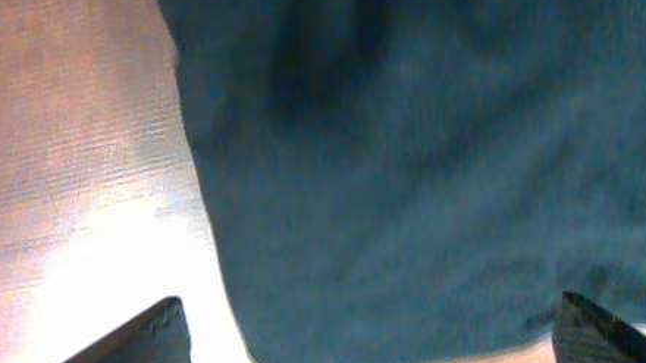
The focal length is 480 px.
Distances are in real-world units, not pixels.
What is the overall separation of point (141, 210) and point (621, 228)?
7.93 inches

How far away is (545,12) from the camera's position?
0.15 m

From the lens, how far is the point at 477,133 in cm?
17.3

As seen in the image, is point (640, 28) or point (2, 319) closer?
point (640, 28)

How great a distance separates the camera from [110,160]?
19.1 centimetres

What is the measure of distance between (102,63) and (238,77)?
4.7 centimetres

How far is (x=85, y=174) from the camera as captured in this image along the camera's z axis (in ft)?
0.64

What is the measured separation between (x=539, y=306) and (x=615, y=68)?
115 mm

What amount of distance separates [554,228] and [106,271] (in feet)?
0.63

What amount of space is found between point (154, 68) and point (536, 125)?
140 mm

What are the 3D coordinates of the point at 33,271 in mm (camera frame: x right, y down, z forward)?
(-122, 37, 218)

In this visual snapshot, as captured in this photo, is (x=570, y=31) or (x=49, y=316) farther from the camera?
(x=49, y=316)

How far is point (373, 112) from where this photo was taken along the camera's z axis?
0.558ft

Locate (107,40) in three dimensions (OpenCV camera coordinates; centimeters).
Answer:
(-7.3, -4.8, 16.8)

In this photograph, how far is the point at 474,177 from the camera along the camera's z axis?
0.18 m

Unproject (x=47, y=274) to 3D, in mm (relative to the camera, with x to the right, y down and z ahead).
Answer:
(-116, 39, 218)

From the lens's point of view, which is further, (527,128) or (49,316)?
(49,316)

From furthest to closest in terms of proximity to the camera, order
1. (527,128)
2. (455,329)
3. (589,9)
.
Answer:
1. (455,329)
2. (527,128)
3. (589,9)

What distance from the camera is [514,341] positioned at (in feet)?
0.75

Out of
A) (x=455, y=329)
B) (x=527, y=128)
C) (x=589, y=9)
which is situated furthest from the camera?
(x=455, y=329)

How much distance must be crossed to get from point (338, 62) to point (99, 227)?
0.12 m

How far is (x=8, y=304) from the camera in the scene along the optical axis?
8.94 inches

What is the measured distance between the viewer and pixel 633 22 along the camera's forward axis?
0.15m
